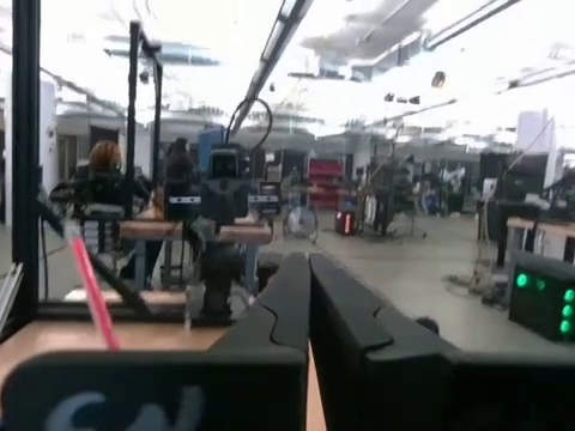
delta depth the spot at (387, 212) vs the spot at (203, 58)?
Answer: Approx. 0.74 metres
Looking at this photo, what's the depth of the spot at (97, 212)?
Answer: Approx. 2.12 metres
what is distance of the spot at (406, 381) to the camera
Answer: Approx. 0.05 metres
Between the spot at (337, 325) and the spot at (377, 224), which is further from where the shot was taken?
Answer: The spot at (377, 224)
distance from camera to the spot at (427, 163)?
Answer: Approx. 5.44 metres
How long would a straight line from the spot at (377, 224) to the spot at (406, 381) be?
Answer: Approx. 5.64 metres
